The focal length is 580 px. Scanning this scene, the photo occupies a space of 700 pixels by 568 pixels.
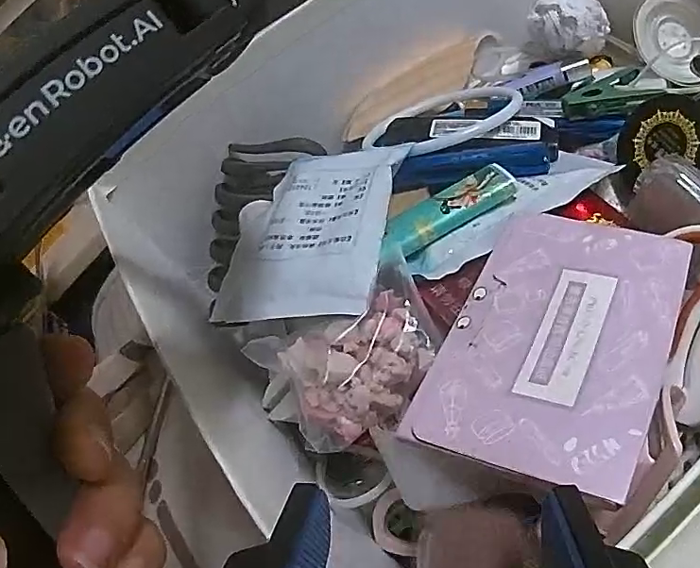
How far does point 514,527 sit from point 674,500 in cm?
5.7

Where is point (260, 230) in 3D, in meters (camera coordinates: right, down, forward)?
(-0.037, -0.022, 0.240)

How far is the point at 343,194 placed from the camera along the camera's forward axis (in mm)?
237

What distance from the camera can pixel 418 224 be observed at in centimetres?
21.9

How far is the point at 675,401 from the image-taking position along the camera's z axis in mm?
149

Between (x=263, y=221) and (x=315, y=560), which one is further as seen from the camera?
(x=263, y=221)

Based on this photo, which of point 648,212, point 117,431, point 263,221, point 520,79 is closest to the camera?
point 648,212

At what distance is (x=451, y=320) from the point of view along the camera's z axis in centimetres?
19.0

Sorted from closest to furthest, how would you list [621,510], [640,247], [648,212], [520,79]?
1. [621,510]
2. [640,247]
3. [648,212]
4. [520,79]

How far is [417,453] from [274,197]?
0.14 meters

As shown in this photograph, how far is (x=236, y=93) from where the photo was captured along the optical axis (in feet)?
0.91

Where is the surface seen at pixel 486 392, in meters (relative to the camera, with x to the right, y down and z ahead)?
(0.038, 0.030, 0.156)

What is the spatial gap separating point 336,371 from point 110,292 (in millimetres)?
353

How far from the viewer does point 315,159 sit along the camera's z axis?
0.856ft

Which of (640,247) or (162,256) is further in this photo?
(162,256)

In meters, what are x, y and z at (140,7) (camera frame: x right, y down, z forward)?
(-0.033, -0.042, 0.078)

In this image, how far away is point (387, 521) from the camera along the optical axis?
0.20m

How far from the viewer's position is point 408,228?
21.9cm

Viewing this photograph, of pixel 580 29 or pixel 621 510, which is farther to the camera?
pixel 580 29

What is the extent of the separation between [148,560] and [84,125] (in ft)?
0.30

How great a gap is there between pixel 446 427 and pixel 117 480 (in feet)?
0.28

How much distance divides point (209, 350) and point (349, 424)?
74 mm

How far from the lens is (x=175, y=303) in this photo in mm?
247
